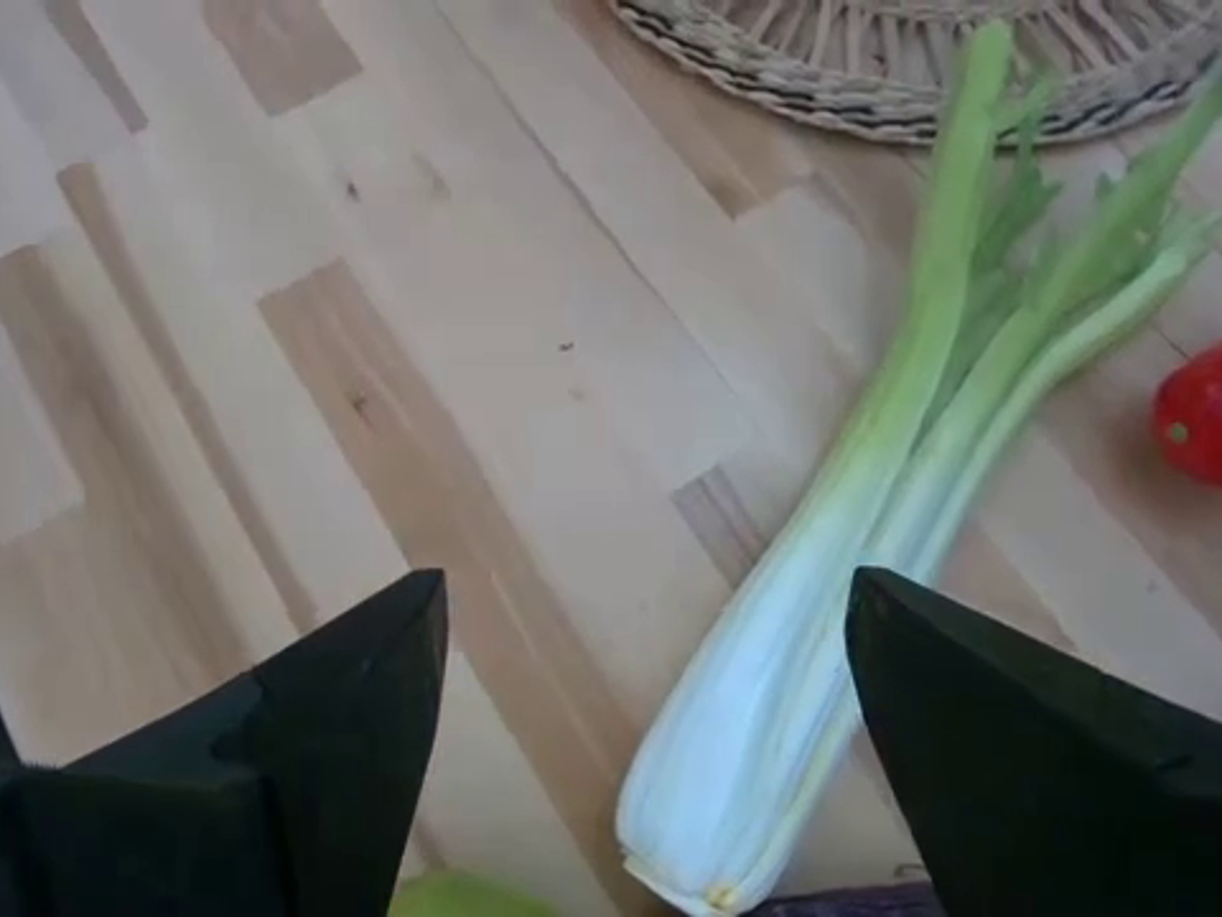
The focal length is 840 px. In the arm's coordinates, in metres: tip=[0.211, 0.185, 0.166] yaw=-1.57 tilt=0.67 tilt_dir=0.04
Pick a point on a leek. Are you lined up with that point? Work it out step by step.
Leek: pixel (1019, 306)
Where the gripper would land if lowered straight down: (622, 677)
Gap right in the image ≈ 0.135 m
Gap up in the image ≈ 0.119 m
Image right, in the arm's axes = (cos(yaw), sin(yaw)) = (cos(-1.57), sin(-1.57)) = (0.001, -1.000)
Image up, in the arm's axes = (-sin(yaw), cos(yaw)) = (1.000, 0.001)
Move = gap right × image right + gap up × image up = 0.135 × (0.001, -1.000) + 0.119 × (1.000, 0.001) = (0.119, -0.135) m
Goal = tip + move = (0.211, 0.185) + (0.119, -0.135) = (0.330, 0.050) m
Length of the move = √(0.119² + (-0.135)²) = 0.180 m
Lined up (within 0.02 m)? 0.180 ≥ 0.02, so no
